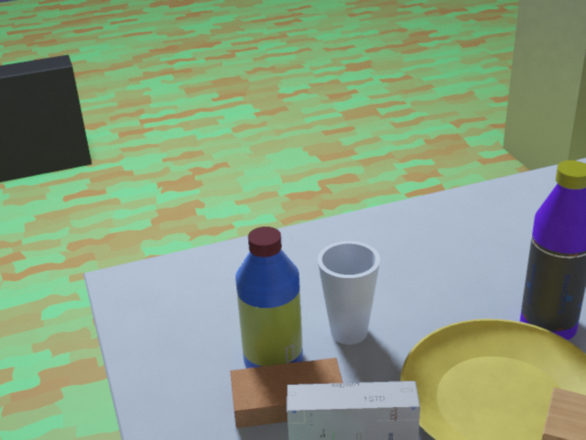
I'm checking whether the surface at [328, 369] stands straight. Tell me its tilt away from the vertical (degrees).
90°.
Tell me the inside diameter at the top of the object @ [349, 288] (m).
0.05 m.
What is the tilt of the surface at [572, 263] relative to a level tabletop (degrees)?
90°.
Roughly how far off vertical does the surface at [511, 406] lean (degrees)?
90°.
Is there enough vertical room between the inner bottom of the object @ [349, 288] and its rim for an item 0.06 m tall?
Yes.
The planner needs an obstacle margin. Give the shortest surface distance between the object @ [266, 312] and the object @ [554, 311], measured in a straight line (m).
0.22 m.
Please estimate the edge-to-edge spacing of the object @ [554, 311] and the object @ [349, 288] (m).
0.14 m.
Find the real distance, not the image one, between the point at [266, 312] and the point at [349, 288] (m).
0.08 m.
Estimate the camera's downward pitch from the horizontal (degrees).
33°.
